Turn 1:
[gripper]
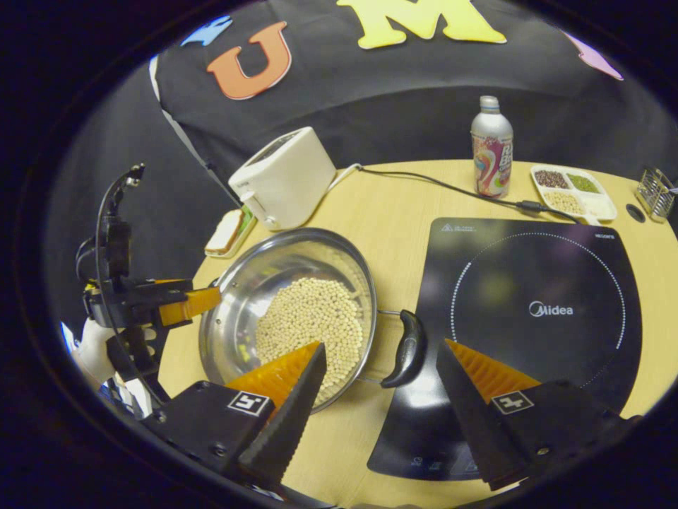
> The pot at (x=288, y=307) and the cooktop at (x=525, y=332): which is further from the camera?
the pot
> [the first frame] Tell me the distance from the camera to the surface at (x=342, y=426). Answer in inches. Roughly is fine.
roughly 8 inches
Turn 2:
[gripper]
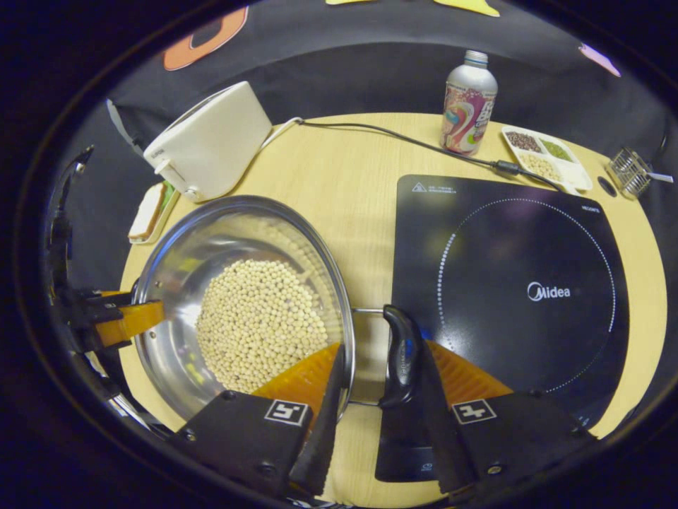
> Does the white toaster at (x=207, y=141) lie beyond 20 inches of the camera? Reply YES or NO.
NO
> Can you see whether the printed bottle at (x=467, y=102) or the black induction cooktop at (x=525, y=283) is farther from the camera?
the printed bottle
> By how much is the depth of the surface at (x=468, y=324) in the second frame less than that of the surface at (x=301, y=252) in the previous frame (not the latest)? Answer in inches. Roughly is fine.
7 inches
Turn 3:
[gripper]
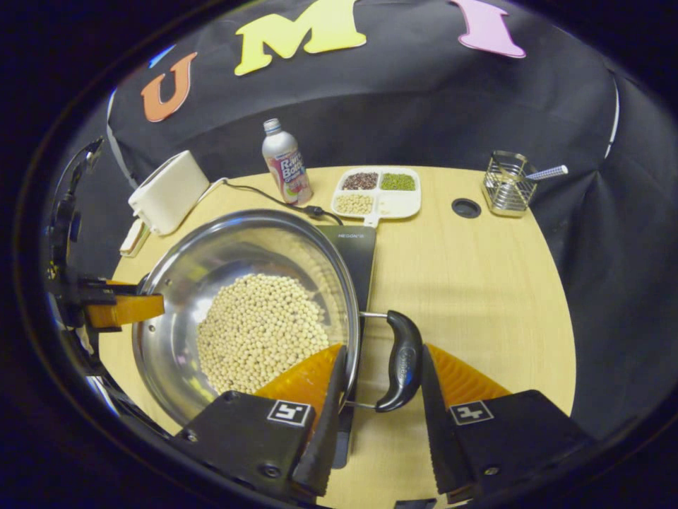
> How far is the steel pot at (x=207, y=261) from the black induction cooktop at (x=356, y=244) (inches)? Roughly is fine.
roughly 8 inches
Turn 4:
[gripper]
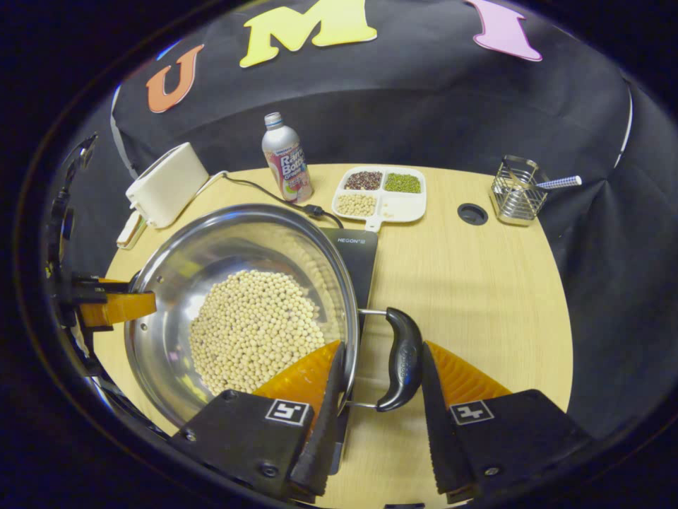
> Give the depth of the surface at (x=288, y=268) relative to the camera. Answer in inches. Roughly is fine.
roughly 9 inches
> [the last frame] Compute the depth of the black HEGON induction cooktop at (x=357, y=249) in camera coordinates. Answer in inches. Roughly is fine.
roughly 10 inches
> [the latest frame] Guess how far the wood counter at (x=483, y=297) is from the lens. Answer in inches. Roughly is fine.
roughly 9 inches
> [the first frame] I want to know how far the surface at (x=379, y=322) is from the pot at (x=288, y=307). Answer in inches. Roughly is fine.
roughly 5 inches
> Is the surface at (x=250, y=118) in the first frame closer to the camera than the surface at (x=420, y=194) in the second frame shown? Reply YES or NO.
NO
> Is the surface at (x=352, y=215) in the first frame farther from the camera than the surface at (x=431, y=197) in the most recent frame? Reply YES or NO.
YES
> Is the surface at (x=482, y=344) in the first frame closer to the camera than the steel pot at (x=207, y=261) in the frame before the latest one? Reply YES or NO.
YES
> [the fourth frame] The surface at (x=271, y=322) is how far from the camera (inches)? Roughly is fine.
roughly 9 inches
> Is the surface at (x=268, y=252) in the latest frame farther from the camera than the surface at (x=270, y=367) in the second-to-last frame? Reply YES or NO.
YES
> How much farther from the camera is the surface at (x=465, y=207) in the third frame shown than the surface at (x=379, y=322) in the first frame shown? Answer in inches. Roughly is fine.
3 inches
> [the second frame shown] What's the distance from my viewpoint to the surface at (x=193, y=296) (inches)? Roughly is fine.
roughly 9 inches
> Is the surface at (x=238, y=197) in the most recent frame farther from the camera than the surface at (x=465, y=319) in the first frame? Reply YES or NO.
YES
